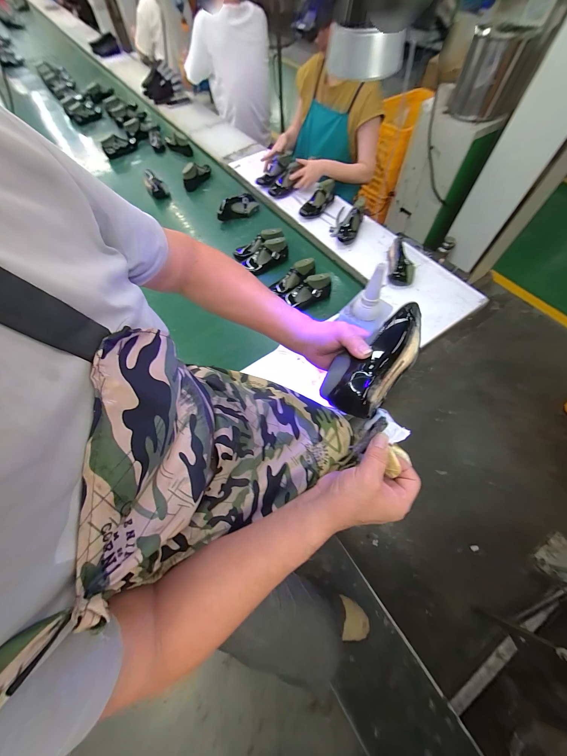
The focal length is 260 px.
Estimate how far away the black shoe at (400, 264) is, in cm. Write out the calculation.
Edges: (399, 235), (400, 286)
Actual size across the view ≈ 17.9 cm
Size in the image = √((400 - 399)² + (286 - 235)²) = 51 px
Depth = focal length × actual size / size in the image = 260 × 17.9 / 51 = 91.3 cm
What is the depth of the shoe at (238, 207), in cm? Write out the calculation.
Edges: (217, 216), (259, 205)
Actual size across the view ≈ 19.8 cm
Size in the image = √((259 - 217)² + (216 - 205)²) = 43 px
Depth = focal length × actual size / size in the image = 260 × 19.8 / 43 = 119.7 cm
